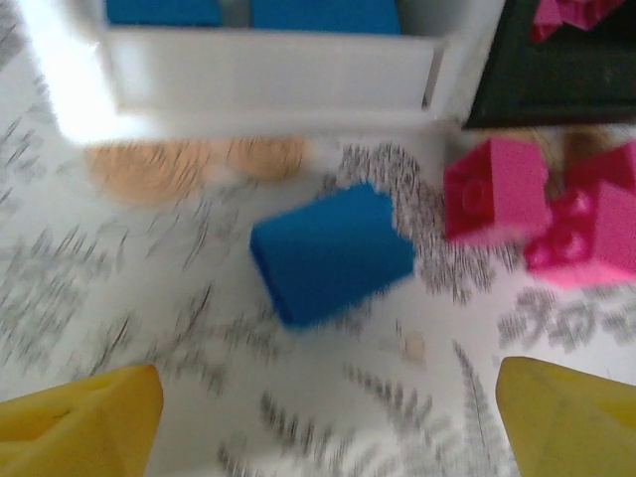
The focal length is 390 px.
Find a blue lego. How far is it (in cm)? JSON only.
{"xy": [334, 250], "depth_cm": 10.9}
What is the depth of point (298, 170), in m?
0.145
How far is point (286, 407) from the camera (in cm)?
12.7
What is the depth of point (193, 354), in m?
0.125
